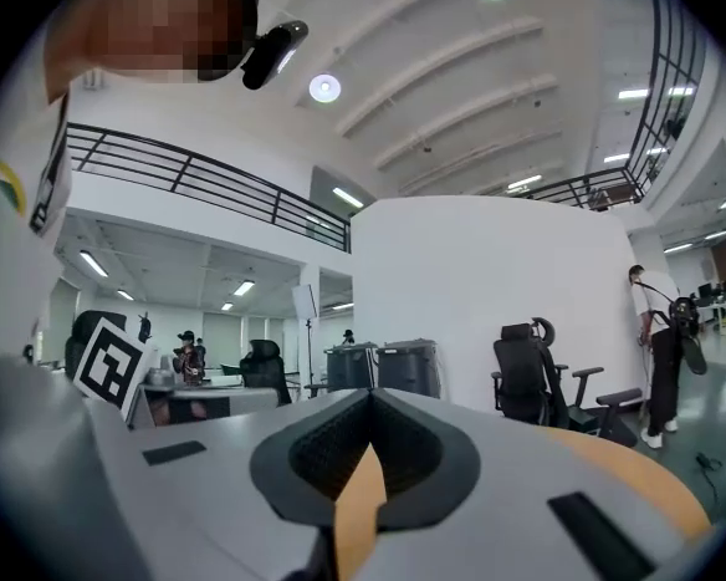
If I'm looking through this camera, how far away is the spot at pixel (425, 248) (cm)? 263.4
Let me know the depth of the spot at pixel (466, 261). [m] 2.207
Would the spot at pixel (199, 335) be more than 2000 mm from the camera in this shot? Yes.
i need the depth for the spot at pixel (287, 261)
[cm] 280.6
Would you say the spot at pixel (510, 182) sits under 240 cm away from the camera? No.
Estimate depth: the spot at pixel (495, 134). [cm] 390.6
